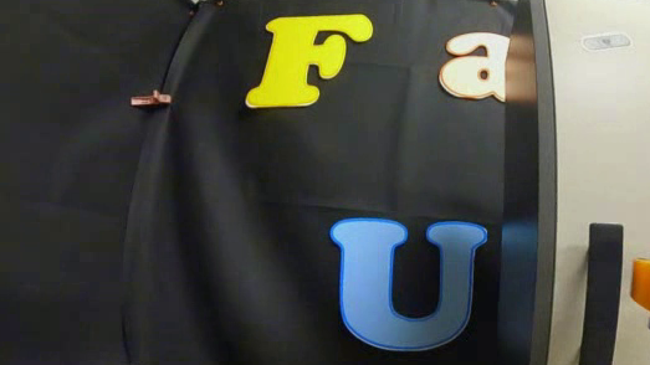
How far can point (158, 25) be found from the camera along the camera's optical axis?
975 mm

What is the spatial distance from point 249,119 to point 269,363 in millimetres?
673

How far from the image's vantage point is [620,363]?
25.1 centimetres

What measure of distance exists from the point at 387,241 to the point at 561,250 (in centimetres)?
57.5

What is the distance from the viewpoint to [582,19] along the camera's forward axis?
1.155 feet

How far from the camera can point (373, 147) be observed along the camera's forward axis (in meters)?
0.93

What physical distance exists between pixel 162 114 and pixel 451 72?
2.431ft

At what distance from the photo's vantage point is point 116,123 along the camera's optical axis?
2.830 feet

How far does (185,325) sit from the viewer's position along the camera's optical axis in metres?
0.88

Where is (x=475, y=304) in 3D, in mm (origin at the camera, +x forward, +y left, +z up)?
(784, -325, -302)

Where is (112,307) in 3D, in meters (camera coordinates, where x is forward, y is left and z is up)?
(0.787, 0.508, -0.281)

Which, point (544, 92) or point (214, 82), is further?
point (214, 82)

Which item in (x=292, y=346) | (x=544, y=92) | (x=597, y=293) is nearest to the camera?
(x=597, y=293)

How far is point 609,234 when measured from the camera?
0.860 ft

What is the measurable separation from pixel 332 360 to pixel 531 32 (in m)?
0.82

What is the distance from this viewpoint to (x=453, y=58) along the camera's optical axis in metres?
0.95

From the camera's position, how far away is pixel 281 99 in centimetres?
99.6

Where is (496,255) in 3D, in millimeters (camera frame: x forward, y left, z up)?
(801, -376, -177)

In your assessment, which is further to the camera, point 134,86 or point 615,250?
point 134,86

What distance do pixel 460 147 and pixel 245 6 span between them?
32.19 inches

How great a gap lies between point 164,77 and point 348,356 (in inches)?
37.49

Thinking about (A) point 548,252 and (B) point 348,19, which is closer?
(A) point 548,252

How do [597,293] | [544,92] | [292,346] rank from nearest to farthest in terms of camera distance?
[597,293] < [544,92] < [292,346]
